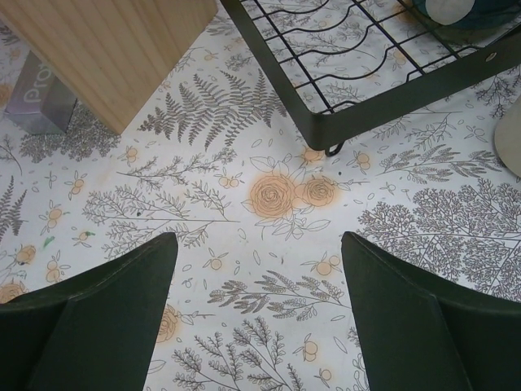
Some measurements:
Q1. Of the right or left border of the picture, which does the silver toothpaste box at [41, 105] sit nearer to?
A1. left

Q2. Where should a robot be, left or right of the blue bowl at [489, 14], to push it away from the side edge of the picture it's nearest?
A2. right

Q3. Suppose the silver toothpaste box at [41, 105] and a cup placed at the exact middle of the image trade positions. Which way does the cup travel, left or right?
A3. left

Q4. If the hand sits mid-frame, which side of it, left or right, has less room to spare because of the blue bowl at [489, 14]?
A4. right

